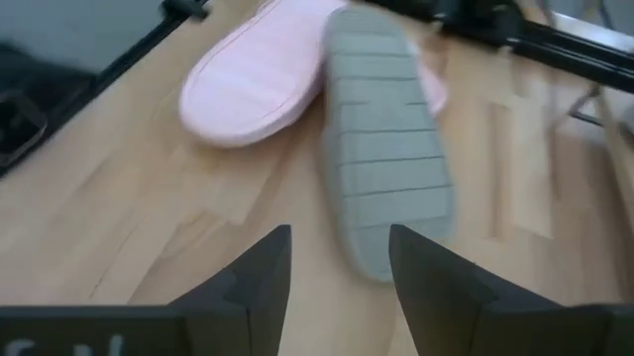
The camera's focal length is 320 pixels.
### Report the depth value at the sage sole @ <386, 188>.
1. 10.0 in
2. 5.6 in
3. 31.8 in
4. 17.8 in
1

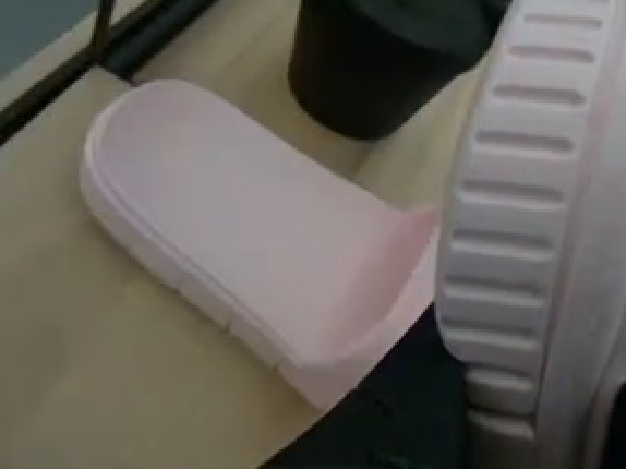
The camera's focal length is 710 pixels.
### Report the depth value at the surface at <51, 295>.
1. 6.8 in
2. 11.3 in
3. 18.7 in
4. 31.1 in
2

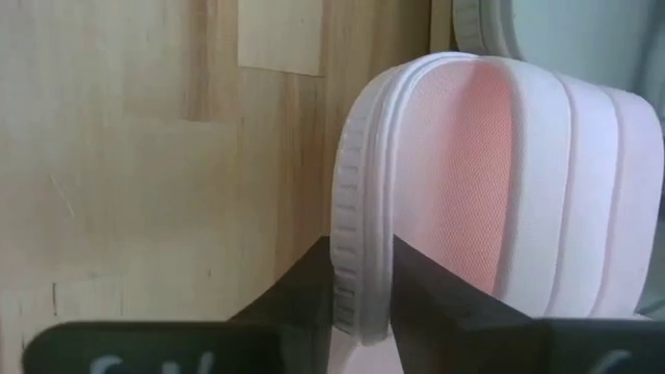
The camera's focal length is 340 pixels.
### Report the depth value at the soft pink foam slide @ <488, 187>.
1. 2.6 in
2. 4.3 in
2

